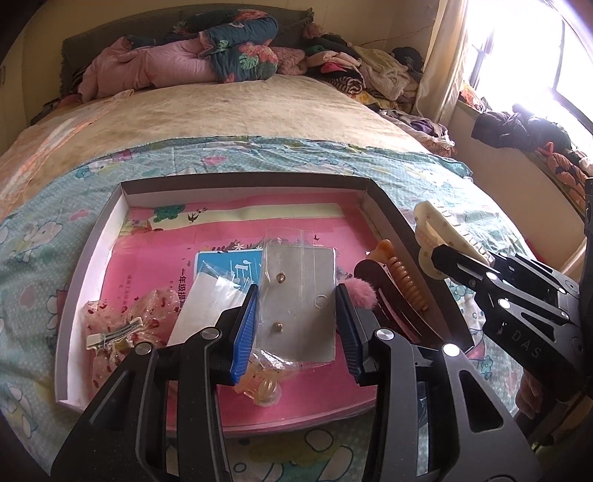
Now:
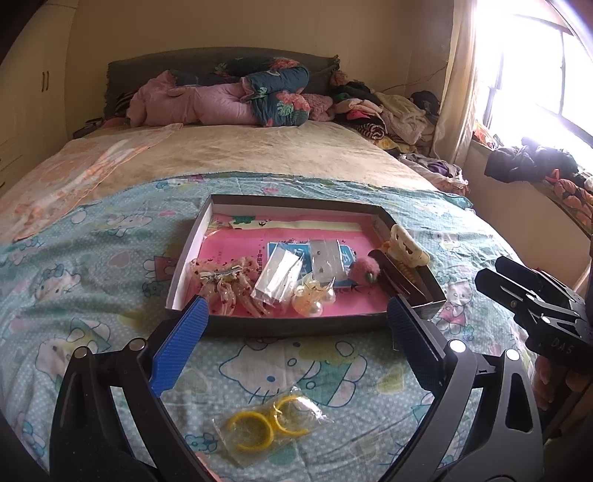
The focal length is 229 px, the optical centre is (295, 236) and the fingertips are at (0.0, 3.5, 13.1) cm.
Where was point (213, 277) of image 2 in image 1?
[103, 347]
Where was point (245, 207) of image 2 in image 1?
[171, 193]
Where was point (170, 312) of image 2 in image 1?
[63, 404]
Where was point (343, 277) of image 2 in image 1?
[316, 313]
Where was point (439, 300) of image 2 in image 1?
[459, 333]
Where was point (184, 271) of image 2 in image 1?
[76, 324]
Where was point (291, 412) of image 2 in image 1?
out of view
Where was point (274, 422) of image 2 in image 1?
out of view
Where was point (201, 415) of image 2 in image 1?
out of view
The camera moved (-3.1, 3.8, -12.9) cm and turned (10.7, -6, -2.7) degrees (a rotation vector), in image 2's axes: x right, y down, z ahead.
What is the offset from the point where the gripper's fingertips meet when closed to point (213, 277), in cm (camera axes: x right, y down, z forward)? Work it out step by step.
In image 1: (103, 347)
Lens distortion: too large to triangulate
Estimated depth ≈ 21.9 cm
Right of the camera ≈ -8.3 cm
Down from the camera ≈ 4.2 cm
Offset = (right, down, depth) − fingertips = (-8.3, 4.2, 21.9) − (0.0, 3.5, 13.1) = (-8.3, 0.7, 8.8) cm
If I closed now, would that point be between the fingertips? no
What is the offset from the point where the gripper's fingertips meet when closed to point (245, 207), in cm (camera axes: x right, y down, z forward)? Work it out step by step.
In image 1: (171, 193)
Lens distortion: too large to triangulate
Estimated depth ≈ 37.0 cm
Right of the camera ≈ -8.3 cm
Down from the camera ≈ -4.8 cm
Offset = (right, down, depth) − fingertips = (-8.3, -4.8, 37.0) − (0.0, 3.5, 13.1) = (-8.3, -8.3, 23.9) cm
If I closed now, would that point be between the fingertips? no
